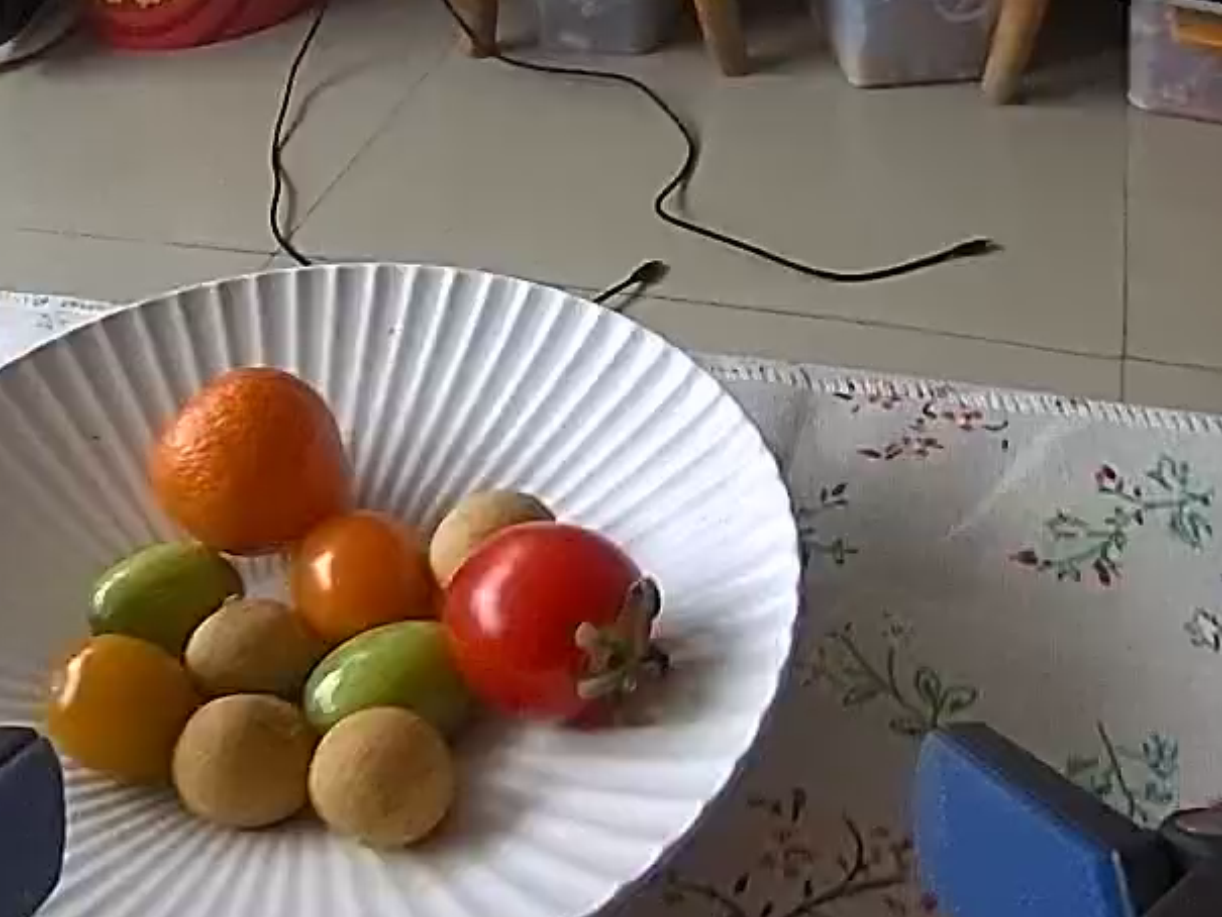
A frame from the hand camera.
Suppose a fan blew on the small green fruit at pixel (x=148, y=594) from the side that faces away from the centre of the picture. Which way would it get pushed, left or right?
Right.
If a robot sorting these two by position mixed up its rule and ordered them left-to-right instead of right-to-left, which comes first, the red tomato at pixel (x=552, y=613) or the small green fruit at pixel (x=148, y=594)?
The small green fruit.
